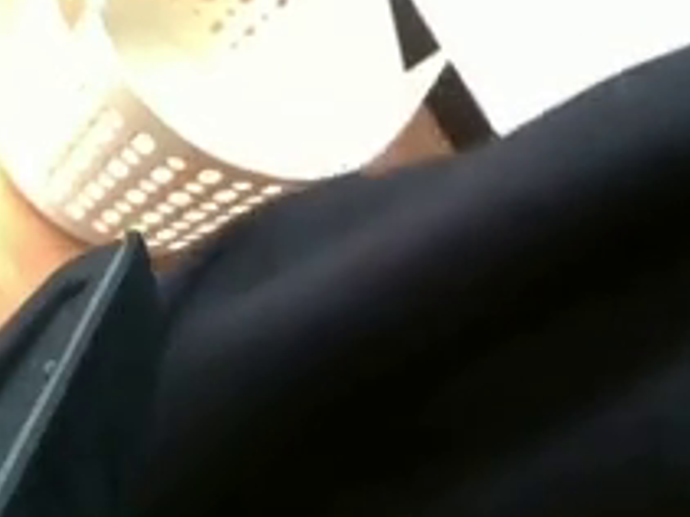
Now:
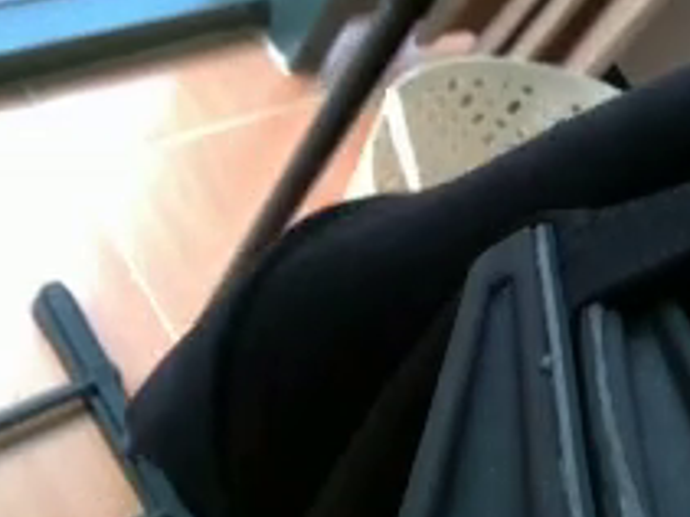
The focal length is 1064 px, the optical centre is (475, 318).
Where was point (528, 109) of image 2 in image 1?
out of view
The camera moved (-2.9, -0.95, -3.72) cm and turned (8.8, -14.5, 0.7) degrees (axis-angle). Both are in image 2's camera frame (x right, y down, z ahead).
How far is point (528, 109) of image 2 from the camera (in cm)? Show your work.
Match in image 1: out of view, so can't triangulate
Depth: about 117.2 cm
